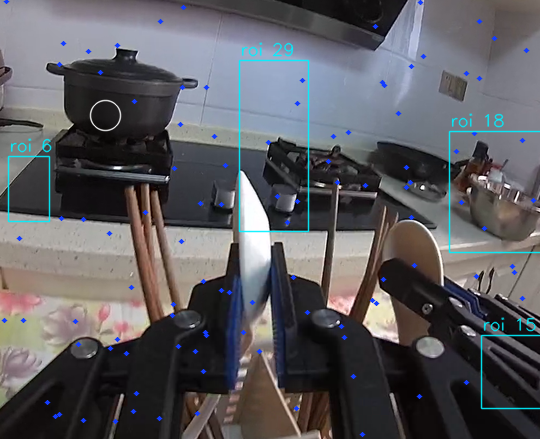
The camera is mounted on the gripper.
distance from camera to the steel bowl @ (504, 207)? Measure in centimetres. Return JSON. {"result_cm": 66.6}
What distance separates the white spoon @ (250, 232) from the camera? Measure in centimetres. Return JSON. {"result_cm": 11.6}
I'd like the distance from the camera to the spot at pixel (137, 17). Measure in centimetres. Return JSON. {"result_cm": 71.6}
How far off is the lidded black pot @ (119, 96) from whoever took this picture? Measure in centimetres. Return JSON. {"result_cm": 48.0}
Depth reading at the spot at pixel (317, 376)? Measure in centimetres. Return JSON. {"result_cm": 7.4}
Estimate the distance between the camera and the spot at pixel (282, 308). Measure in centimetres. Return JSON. {"result_cm": 9.2}
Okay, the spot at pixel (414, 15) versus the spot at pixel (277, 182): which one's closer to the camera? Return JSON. {"result": "spot at pixel (277, 182)"}
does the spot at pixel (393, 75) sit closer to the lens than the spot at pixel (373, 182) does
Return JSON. {"result": false}
